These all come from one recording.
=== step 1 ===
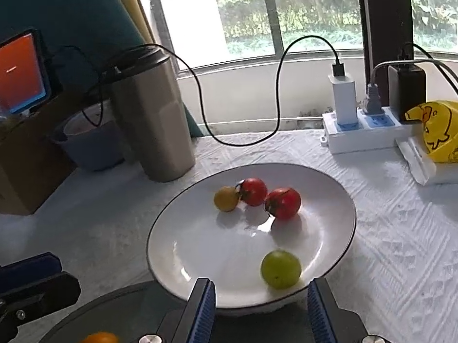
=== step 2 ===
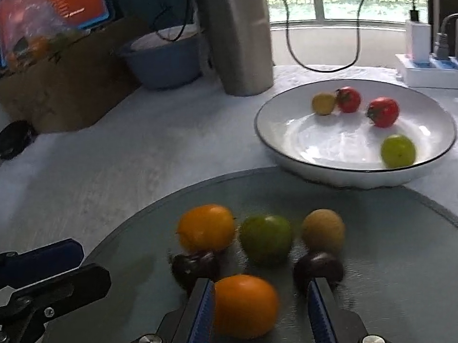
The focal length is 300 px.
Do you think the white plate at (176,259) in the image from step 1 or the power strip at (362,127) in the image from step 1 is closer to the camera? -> white plate
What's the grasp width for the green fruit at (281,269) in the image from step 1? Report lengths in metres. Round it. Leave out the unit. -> 0.03
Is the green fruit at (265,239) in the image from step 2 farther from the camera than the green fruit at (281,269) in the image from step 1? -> No.
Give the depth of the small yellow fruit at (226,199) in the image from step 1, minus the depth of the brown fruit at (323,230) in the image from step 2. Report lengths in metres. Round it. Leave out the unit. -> 0.13
